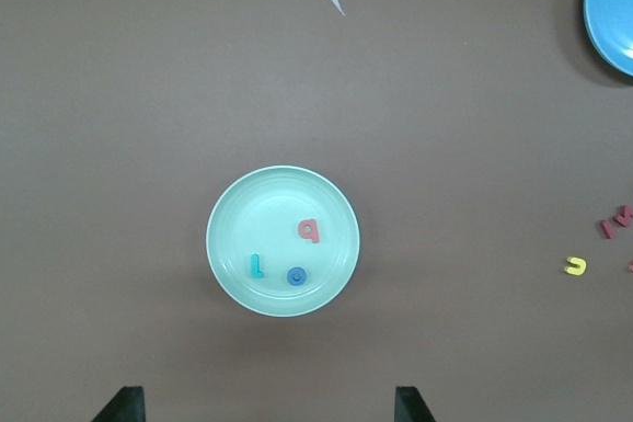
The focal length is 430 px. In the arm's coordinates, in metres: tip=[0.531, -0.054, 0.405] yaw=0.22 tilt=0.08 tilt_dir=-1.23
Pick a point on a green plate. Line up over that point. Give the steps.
Green plate: pixel (284, 235)
Spot straight below the gripper: (287, 229)
Offset right in the picture ≈ -0.004 m
Offset up in the picture ≈ -0.007 m
Picture right, in the arm's axes = (cos(yaw), sin(yaw)) = (cos(0.22), sin(0.22)) = (0.976, 0.218)
Picture up, in the arm's axes = (-sin(yaw), cos(yaw)) = (-0.218, 0.976)
Move = offset right * picture right + offset up * picture up = -0.004 * (0.976, 0.218) + (-0.007) * (-0.218, 0.976) = (-0.002, -0.008) m
Target = tip + move = (0.531, -0.054) + (-0.002, -0.008) = (0.529, -0.062) m
Length of the move = sqrt((-0.002)^2 + (-0.008)^2) = 0.008 m
Lined up already (within 0.02 m)? 0.008 < 0.02, so yes
